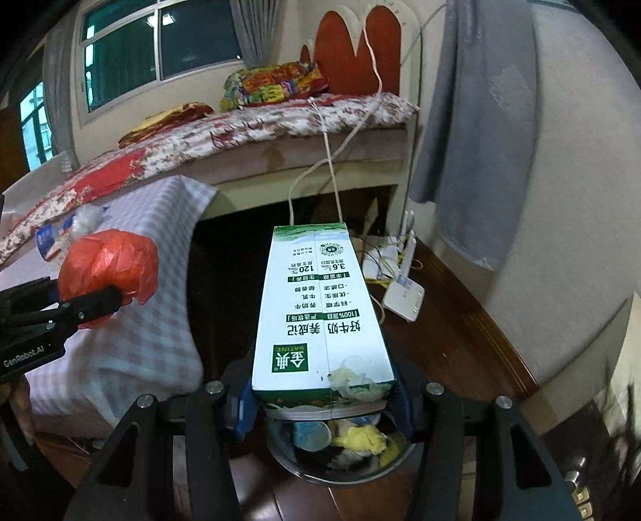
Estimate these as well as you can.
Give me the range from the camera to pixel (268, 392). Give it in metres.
0.081 metres
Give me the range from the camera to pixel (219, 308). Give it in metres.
0.736 metres
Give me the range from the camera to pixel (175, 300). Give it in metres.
0.314 metres
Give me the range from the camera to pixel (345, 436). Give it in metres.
0.424 metres
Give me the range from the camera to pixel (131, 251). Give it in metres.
0.132 metres
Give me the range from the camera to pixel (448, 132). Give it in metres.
0.411 metres
